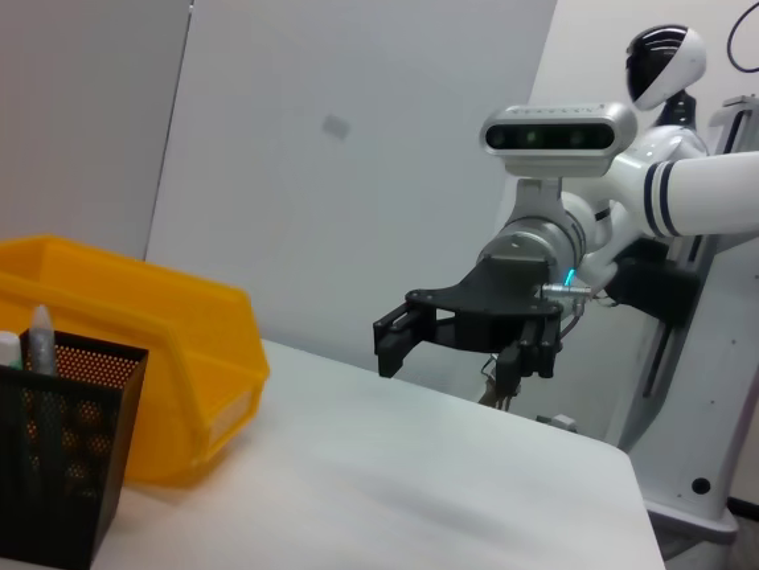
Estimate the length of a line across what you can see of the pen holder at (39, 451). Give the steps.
Real size: about 13.1 cm
Edges: (28, 562), (71, 334)
Apparent size = sqrt((71 - 28)^2 + (562 - 334)^2) = 232 px
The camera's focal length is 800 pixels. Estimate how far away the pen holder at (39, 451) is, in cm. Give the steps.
Distance = focal length * real size / apparent size = 800 * 13.1 / 232 = 45.2 cm
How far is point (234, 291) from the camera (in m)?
0.644
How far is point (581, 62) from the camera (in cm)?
260.2
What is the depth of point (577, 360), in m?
2.858
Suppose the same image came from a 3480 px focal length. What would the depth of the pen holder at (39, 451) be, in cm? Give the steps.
Distance = focal length * real size / apparent size = 3480 * 13.1 / 232 = 196.5 cm
